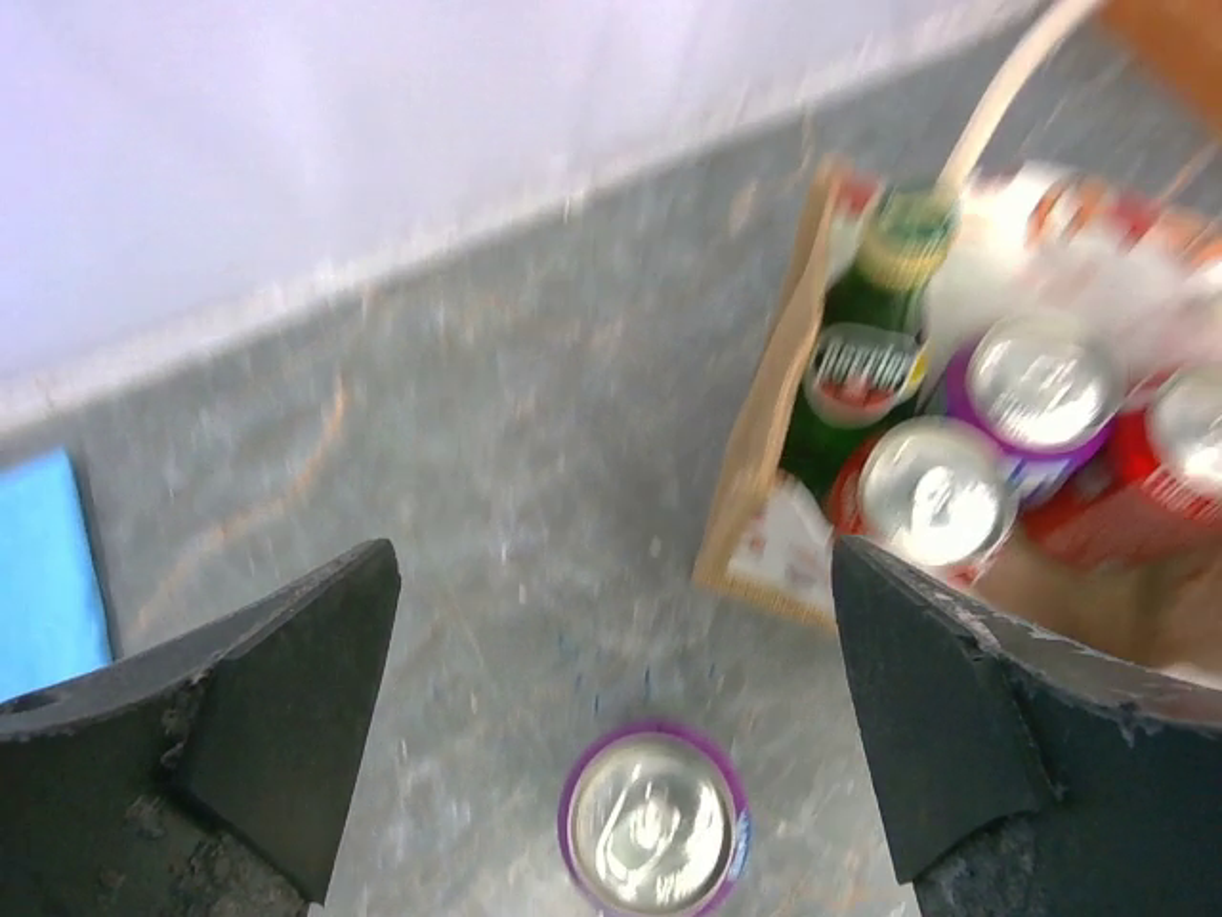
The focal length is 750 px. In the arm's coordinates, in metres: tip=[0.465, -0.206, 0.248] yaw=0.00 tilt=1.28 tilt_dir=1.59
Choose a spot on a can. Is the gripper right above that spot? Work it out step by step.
Can: at (653, 833)
Going straight down, the gripper lands at: (659, 683)
Gap right in the picture ≈ 0.001 m
Gap up in the picture ≈ -0.059 m
Picture right, in the arm's axes = (cos(yaw), sin(yaw)) = (cos(0.00), sin(0.00)) = (1.000, 0.000)
Picture up, in the arm's axes = (-sin(yaw), cos(yaw)) = (0.000, 1.000)
Move = gap right · picture right + gap up · picture up = 0.001 · (1.000, 0.000) + (-0.059) · (0.000, 1.000) = (0.001, -0.059) m
Goal = tip + move = (0.465, -0.206) + (0.001, -0.059) = (0.466, -0.265) m
Length of the move = √(0.001² + (-0.059)²) = 0.059 m
Lined up (within 0.02 m)? 0.059 ≥ 0.02, so no
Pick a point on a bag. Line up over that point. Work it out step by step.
Bag: at (751, 503)
Going straight down, the gripper lands at: (659, 683)
Gap right in the picture ≈ 0.038 m
Gap up in the picture ≈ 0.042 m
Picture right, in the arm's axes = (cos(yaw), sin(yaw)) = (cos(0.00), sin(0.00)) = (1.000, 0.000)
Picture up, in the arm's axes = (-sin(yaw), cos(yaw)) = (0.000, 1.000)
Move = gap right · picture right + gap up · picture up = 0.038 · (1.000, 0.000) + 0.042 · (0.000, 1.000) = (0.038, 0.042) m
Goal = tip + move = (0.465, -0.206) + (0.038, 0.042) = (0.503, -0.164) m
Length of the move = √(0.038² + 0.042²) = 0.057 m
Lined up before the move (within 0.02 m)? 0.057 ≥ 0.02, so no
